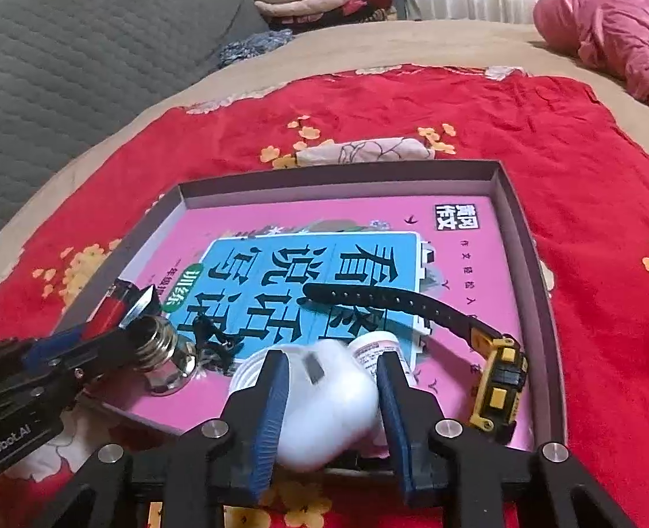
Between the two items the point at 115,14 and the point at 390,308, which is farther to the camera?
the point at 115,14

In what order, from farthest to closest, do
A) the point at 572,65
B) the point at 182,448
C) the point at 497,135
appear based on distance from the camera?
the point at 572,65 → the point at 497,135 → the point at 182,448

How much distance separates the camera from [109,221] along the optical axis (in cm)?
36.1

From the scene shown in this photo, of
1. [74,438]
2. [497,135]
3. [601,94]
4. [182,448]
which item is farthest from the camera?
[601,94]

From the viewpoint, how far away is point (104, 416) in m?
0.183

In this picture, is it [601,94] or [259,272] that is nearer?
[259,272]

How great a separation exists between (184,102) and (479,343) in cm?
85.1

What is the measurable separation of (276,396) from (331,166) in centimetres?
22.3

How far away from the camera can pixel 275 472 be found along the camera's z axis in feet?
0.480

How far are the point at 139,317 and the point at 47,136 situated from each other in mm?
775

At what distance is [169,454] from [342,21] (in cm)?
191.3

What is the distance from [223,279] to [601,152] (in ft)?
1.299

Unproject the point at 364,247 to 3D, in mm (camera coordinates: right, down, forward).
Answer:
(27, -11, 242)

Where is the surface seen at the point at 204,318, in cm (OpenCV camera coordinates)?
(-7.5, 3.4, 21.2)

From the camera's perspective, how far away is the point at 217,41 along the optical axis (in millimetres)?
1184

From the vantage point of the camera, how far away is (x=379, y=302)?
18.5 cm

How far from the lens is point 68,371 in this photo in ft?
0.404

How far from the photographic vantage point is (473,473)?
0.059 m

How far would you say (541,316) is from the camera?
0.144 meters

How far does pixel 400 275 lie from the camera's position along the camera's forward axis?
0.707 ft

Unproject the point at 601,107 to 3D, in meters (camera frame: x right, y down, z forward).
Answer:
(0.401, -0.230, 0.362)

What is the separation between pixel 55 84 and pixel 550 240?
3.278 feet
